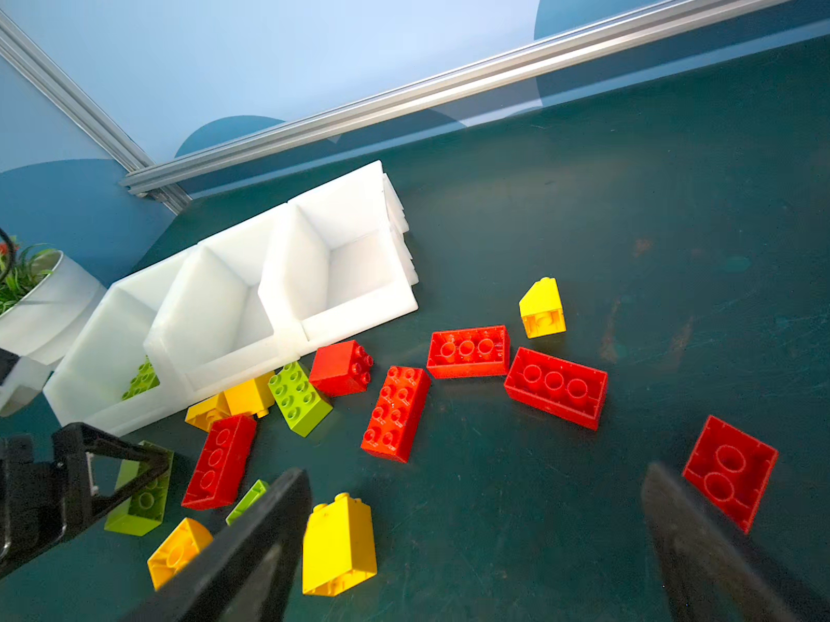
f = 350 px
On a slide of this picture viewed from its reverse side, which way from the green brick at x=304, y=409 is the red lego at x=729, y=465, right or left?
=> Left
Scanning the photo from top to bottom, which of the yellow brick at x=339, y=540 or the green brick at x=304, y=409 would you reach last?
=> The yellow brick
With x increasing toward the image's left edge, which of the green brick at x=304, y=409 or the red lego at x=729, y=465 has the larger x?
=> The green brick
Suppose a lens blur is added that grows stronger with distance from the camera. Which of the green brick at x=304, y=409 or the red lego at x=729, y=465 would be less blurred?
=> The red lego
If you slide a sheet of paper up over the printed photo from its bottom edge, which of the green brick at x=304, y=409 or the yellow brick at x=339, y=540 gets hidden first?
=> The yellow brick
